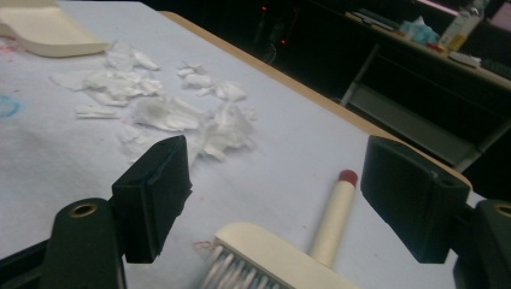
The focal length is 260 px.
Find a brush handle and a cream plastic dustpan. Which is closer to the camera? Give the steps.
Brush handle: pixel (323, 249), depth: about 22.8 cm
Cream plastic dustpan: pixel (36, 23), depth: about 39.8 cm
Compare the depths: 22.8 < 39.8
Answer: brush handle
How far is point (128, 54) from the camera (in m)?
0.394
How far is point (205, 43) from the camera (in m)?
0.543
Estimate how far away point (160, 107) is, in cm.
31.7
